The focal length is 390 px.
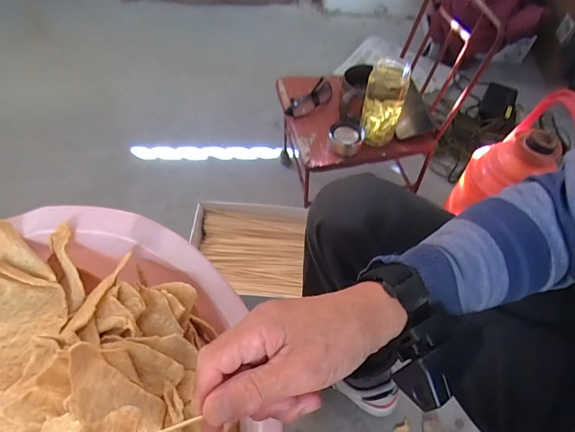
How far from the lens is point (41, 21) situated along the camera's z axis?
1.272 m

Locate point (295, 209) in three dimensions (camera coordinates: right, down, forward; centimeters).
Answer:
(1.8, -1.3, 83.2)

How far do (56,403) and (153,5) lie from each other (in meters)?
1.365

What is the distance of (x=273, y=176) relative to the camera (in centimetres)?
104.0

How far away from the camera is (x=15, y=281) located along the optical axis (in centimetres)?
33.1

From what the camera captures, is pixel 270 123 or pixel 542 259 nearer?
pixel 542 259

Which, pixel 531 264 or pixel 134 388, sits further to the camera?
pixel 531 264

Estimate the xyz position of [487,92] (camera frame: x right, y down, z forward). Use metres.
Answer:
(0.626, -0.387, 1.221)

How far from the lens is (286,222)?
83.5cm

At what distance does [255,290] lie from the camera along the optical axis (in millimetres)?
742

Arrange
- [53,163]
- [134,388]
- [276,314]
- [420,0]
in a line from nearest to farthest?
1. [276,314]
2. [134,388]
3. [53,163]
4. [420,0]

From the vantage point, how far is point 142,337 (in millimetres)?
314

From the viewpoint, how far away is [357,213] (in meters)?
0.390

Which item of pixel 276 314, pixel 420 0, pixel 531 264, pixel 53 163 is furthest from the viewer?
pixel 420 0

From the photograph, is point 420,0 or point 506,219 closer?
point 506,219

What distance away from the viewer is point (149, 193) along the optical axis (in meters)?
0.951

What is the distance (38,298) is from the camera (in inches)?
13.07

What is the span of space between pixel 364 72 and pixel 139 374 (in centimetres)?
71.5

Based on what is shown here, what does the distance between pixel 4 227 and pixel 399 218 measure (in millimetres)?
360

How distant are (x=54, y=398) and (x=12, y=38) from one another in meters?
1.432

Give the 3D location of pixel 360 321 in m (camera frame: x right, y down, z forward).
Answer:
(0.047, 0.068, 0.251)

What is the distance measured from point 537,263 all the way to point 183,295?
0.982 ft

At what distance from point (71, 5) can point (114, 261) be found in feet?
4.107
